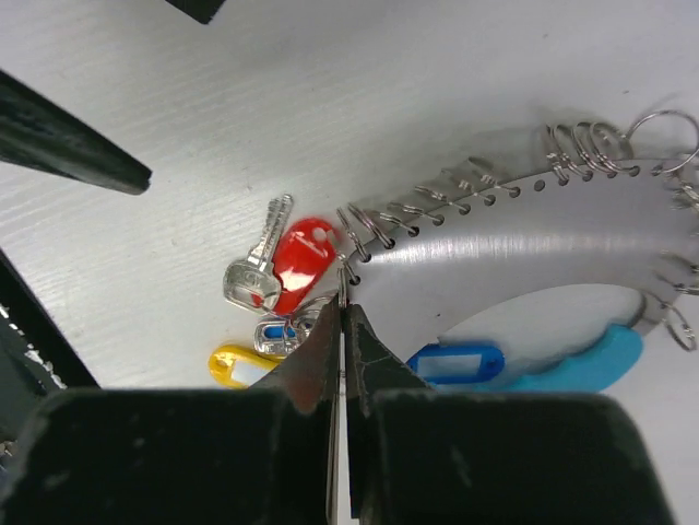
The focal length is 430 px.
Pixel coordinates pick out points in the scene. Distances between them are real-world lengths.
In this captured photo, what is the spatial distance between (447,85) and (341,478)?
0.433 ft

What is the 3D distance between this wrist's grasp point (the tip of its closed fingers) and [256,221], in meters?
0.054

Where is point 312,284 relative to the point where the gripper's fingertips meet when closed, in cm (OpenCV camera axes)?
(-1.4, -0.8, 3.0)

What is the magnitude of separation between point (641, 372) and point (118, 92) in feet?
0.857

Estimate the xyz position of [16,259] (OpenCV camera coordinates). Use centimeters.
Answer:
(-13.9, -0.2, 17.6)

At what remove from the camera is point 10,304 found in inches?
7.24

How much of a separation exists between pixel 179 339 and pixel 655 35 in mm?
223

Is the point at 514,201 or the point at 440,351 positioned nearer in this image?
the point at 514,201

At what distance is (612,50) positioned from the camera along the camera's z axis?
150 millimetres

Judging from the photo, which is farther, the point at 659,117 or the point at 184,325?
the point at 184,325

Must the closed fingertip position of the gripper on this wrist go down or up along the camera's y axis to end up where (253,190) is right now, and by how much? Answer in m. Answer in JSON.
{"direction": "up", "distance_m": 0.045}

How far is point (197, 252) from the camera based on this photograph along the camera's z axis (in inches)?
6.96

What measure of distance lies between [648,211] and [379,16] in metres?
0.130

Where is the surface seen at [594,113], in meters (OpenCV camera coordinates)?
(0.092, -0.056, 0.158)

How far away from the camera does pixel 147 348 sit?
0.196 m

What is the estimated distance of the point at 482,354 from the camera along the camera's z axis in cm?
19.7

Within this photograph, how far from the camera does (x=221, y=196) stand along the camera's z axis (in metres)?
0.168

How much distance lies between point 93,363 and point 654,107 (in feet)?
0.855

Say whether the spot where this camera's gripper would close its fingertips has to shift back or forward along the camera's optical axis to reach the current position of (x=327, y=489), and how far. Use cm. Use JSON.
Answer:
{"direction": "back", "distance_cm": 8.2}

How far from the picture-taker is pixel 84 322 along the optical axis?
7.46 inches

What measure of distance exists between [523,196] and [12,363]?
237 millimetres

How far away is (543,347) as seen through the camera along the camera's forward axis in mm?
201

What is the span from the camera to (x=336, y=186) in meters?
0.167

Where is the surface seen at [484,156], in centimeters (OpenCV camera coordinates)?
(5.2, -4.1, 16.4)

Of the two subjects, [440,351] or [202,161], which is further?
[440,351]
